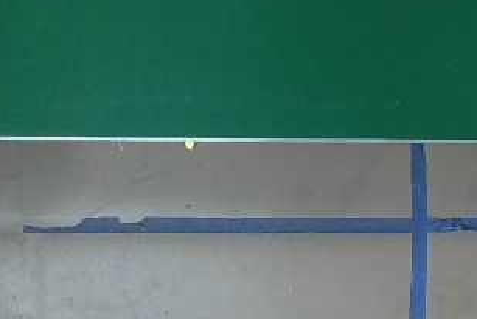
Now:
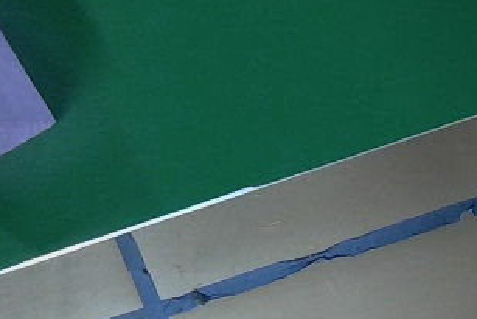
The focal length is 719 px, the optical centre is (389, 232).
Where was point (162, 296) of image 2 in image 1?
[430, 214]
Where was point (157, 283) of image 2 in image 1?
[430, 203]
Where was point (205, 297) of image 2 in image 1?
[464, 227]
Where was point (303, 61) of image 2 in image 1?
out of view
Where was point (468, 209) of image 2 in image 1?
out of view
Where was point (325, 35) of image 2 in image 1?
out of view
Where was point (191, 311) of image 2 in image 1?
[448, 234]
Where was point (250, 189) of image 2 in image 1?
out of view
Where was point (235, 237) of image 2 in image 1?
out of view
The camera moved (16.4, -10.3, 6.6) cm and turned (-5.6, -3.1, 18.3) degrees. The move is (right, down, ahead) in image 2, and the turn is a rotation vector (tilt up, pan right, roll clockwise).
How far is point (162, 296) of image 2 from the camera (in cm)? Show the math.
In image 1: (430, 214)
Lens distortion: small
With the camera's turn undone = (430, 214) rotated by (5.6, 3.1, -18.3) degrees = (450, 126)
Disparity in x = 450 - 162 = 288 px
Pixels from centre = 450 - 389 = 61 px
Depth = (focal length × move right - pixels from centre × move ahead) / disparity = (719 × 16.4 - 61 × 6.6) / 288 = (11791.6 - 402.6) / 288 = 11389 / 288 = 39.5 cm
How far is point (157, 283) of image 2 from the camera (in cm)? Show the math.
In image 1: (430, 203)
Lens distortion: small
With the camera's turn undone = (430, 203) rotated by (5.6, 3.1, -18.3) degrees = (447, 115)
Disparity in x = 447 - 157 = 290 px
Pixels from centre = 447 - 389 = 58 px
Depth = (focal length × move right - pixels from centre × move ahead) / disparity = (719 × 16.4 - 58 × 6.6) / 290 = (11791.6 - 382.8) / 290 = 11408.8 / 290 = 39.3 cm
